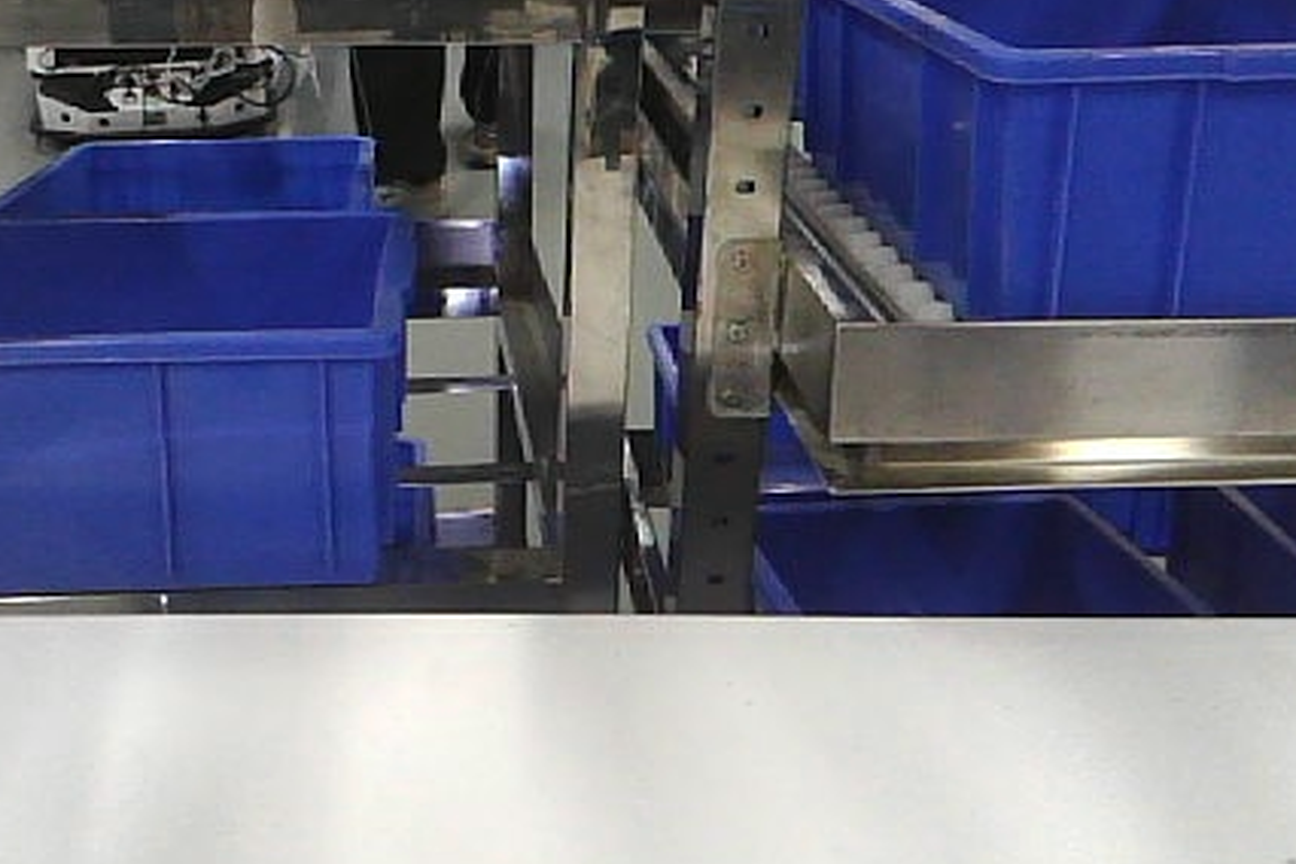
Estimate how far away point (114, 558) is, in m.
0.951
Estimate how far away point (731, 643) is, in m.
0.843
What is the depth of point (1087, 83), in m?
0.784
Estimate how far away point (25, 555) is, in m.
0.948
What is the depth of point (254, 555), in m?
0.947
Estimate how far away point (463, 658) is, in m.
0.830
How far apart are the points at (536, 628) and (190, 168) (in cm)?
91.9
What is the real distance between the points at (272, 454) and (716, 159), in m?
0.330
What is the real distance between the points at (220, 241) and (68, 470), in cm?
34.1
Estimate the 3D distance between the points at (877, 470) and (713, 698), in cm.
16.3
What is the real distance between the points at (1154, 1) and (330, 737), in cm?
89.8
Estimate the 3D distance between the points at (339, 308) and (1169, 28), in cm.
72.6
